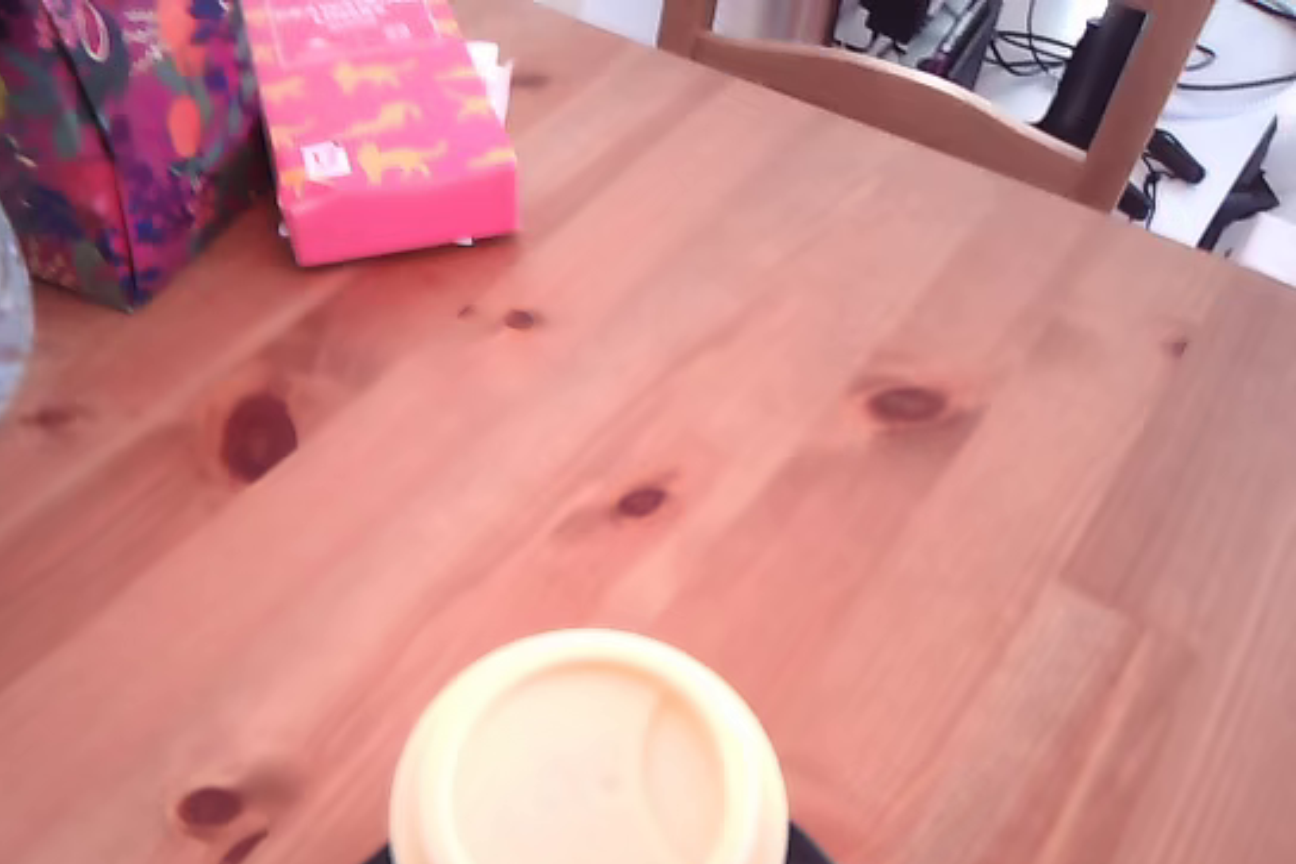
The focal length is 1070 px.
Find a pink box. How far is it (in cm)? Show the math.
Location: (394, 148)
Endpoints: (269, 136), (488, 97)
Apparent span = √((488 - 269)² + (136 - 97)²) = 222 px
Real span ≈ 8.9 cm
Depth = focal length · real span / apparent span = 1070 · 8.9 / 222 = 42.9 cm
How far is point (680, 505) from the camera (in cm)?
36.0
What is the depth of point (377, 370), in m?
0.397
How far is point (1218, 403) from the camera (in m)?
0.390
